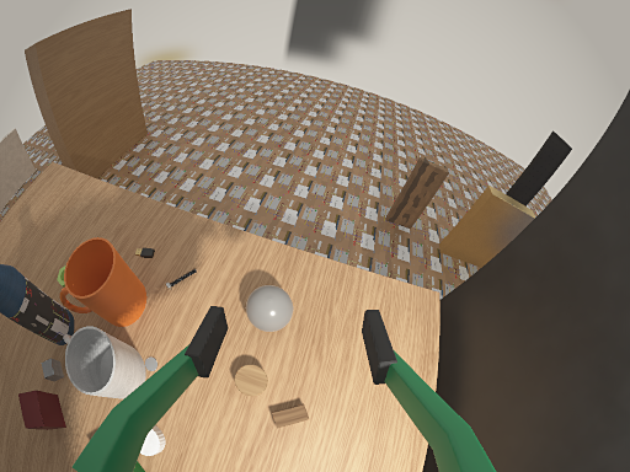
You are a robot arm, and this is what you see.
Let me know the depth of the cylinder near (251, 380).
Answer: 264 mm, roughly.
How far is it from the cap near (154, 443) over to the mug near (97, 364)?
Answer: My estimate is 139 mm.
Depth reading at the bolt near (180, 279)?
Answer: Around 337 mm.
how far away is the cap near (154, 443) from the camera in this shot
Answer: 181 mm, roughly.
Quick one: depth of the spot at (75, 259)?
Answer: Roughly 221 mm from the viewpoint.
From the camera, how far is the block near (291, 416)?
Answer: 251 mm or so.
Which of the spot at (325, 186) and the coin near (151, 364) is at the front, depth-wise?
Answer: It looks like the coin near (151, 364) is nearer.
